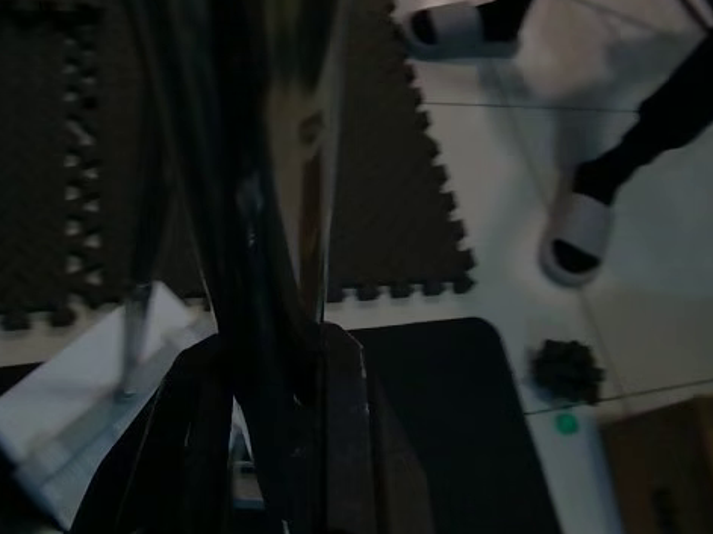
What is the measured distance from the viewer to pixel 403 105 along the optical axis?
3.488 ft

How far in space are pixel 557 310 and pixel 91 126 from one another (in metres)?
0.762

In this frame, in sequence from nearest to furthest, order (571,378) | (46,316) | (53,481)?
1. (53,481)
2. (46,316)
3. (571,378)

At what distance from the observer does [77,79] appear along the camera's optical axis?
0.896 meters

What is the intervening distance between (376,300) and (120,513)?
2.706ft

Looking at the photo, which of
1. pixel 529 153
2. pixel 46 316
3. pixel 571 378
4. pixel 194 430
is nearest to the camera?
pixel 194 430

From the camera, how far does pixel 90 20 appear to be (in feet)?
3.099

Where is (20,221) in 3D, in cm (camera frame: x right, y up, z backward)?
(-43.6, 5.9, -77.5)

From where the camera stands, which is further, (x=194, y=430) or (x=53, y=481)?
(x=53, y=481)

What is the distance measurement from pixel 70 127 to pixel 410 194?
1.693 ft

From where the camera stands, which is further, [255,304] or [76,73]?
[76,73]

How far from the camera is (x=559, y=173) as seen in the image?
1.134 m

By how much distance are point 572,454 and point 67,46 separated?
0.962 m

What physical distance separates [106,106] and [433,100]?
0.560 meters

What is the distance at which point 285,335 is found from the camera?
82 millimetres

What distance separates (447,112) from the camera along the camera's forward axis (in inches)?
43.86

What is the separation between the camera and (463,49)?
1177mm

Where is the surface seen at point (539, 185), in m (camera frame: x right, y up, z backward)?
(0.324, 0.144, -1.102)

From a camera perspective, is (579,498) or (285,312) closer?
(285,312)

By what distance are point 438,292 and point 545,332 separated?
184 millimetres

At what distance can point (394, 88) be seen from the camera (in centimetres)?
107.6

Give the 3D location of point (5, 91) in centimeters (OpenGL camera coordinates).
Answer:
(-50.0, 25.0, -85.0)

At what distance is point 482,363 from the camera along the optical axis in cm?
89.1
